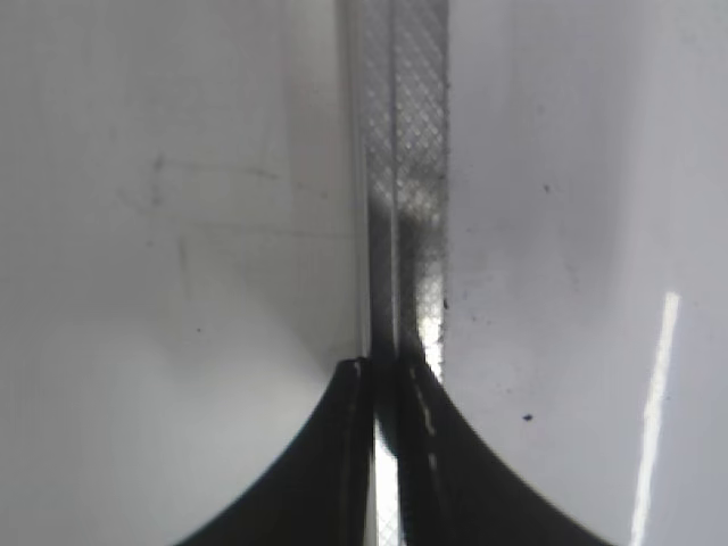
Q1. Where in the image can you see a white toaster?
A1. I don't see a white toaster.

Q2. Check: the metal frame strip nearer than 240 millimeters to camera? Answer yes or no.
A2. yes

